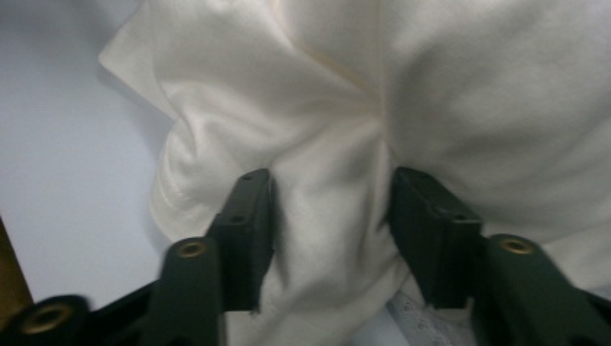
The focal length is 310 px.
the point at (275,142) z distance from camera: 4 inches
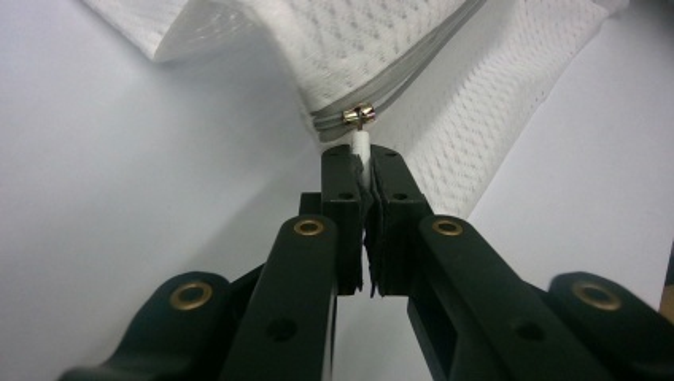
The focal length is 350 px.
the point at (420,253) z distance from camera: 3 inches
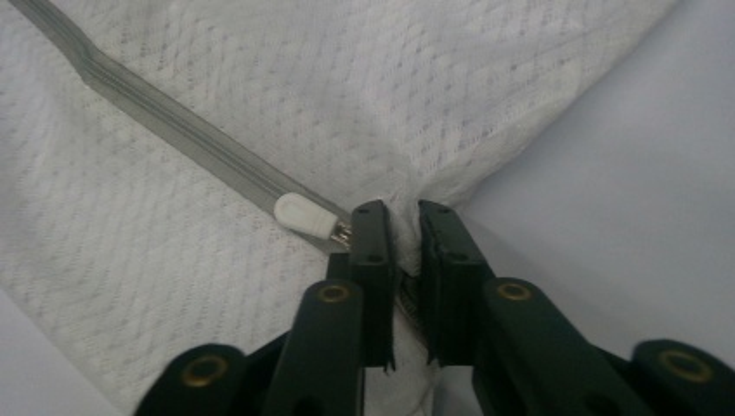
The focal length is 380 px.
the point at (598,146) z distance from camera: 5 inches
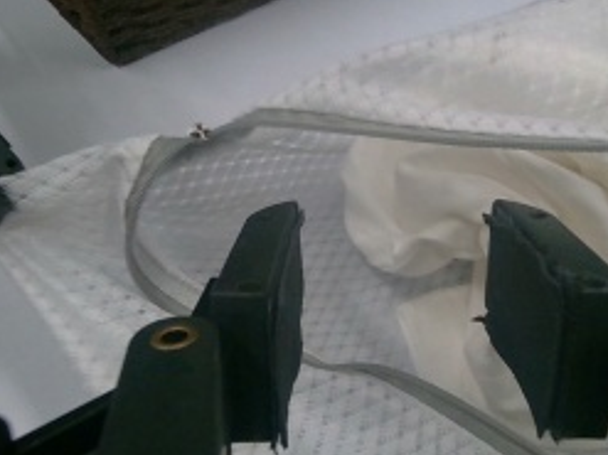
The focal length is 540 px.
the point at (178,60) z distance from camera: 13 inches
